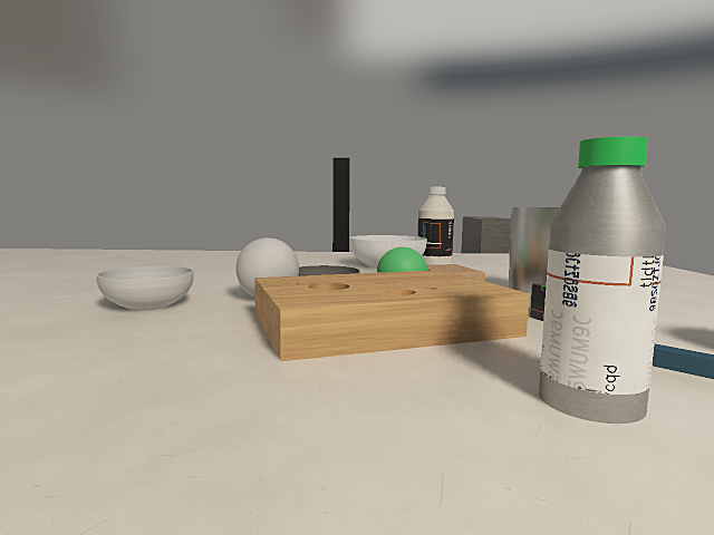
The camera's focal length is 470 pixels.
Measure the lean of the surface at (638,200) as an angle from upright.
Approximately 26 degrees.

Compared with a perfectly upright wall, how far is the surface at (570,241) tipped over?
Approximately 0 degrees.

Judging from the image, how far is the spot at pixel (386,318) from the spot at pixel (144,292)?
Approximately 9.2 inches.

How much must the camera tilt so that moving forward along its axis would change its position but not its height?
Approximately 8 degrees.

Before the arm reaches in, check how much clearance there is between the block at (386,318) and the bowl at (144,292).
Approximately 2.9 inches.

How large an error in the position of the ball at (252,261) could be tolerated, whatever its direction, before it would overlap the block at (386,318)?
Approximately 1.3 inches.

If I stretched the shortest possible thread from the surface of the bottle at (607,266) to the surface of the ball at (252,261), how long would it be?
Approximately 11.0 inches.

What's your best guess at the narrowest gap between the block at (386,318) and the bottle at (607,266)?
Approximately 3.4 inches.

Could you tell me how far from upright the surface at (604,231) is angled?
Approximately 2 degrees.

